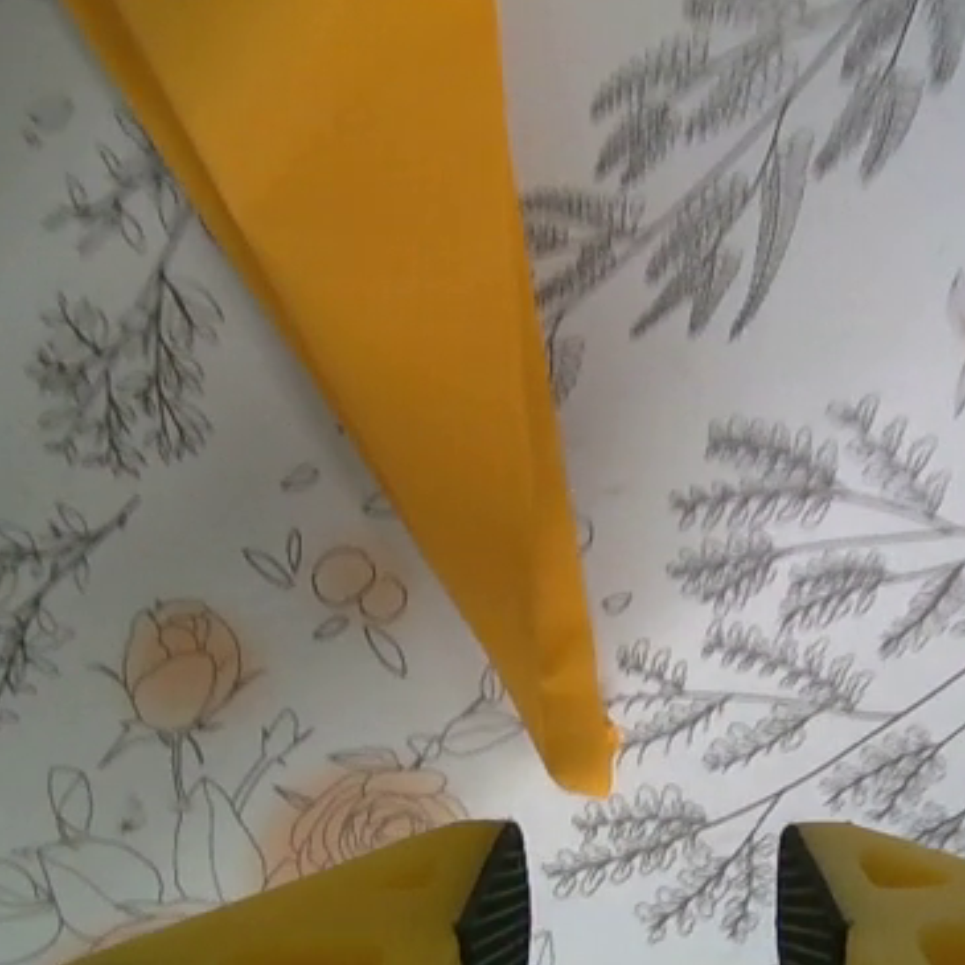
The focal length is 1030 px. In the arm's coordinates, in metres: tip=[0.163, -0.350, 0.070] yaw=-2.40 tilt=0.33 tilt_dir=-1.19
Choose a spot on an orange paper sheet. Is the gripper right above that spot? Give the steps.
Orange paper sheet: pixel (286, 11)
Where the gripper would land: (606, 677)
Gap right in the image ~ -0.037 m
Gap up in the image ~ 0.088 m
Image right, in the arm's axes = (cos(yaw), sin(yaw)) = (cos(-2.40), sin(-2.40)) = (-0.737, -0.675)
Image up, in the arm's axes = (-sin(yaw), cos(yaw)) = (0.675, -0.737)
Move = gap right * image right + gap up * image up = -0.037 * (-0.737, -0.675) + 0.088 * (0.675, -0.737) = (0.087, -0.040) m
Target = tip + move = (0.163, -0.350) + (0.087, -0.040) = (0.250, -0.390) m
Distance to move = sqrt(0.087**2 + (-0.040)**2) = 0.096 m
Lined up (within 0.02 m)? 0.096 >= 0.02, so no
